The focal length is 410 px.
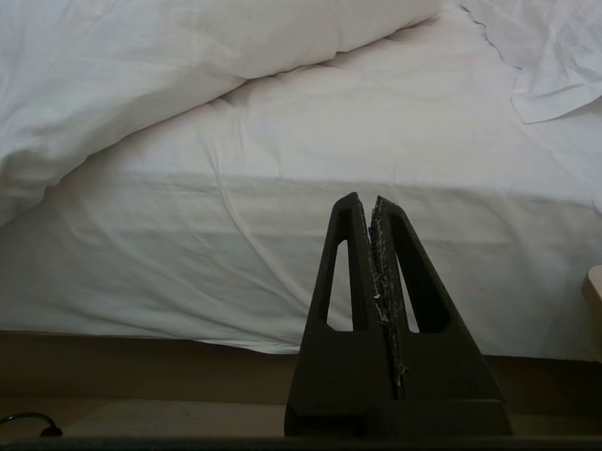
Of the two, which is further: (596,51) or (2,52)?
(2,52)

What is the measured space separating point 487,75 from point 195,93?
1.157 feet

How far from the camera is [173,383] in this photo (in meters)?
0.69

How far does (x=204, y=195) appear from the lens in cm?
42.1

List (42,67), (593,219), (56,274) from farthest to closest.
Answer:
1. (56,274)
2. (42,67)
3. (593,219)

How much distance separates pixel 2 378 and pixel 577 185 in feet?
2.98

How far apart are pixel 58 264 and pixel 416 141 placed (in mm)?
420

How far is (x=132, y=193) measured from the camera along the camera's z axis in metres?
0.44

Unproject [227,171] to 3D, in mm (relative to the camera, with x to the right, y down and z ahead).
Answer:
(-71, -53, 414)

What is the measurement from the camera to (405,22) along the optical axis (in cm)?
69.4

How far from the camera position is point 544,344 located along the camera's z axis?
0.43 metres

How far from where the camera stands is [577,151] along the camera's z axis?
363 mm

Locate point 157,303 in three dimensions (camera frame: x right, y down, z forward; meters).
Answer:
(-0.167, 0.092, 0.498)

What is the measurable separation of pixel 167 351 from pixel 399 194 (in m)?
0.46

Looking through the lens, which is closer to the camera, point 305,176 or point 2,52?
point 305,176

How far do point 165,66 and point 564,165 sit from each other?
15.48 inches

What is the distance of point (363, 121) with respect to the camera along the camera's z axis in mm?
435

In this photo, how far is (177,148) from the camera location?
0.44 m

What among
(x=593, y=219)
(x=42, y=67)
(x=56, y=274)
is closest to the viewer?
(x=593, y=219)

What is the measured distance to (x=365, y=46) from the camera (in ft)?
2.15

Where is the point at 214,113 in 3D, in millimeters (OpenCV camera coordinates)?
(-97, -129, 478)

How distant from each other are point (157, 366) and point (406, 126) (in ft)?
1.75
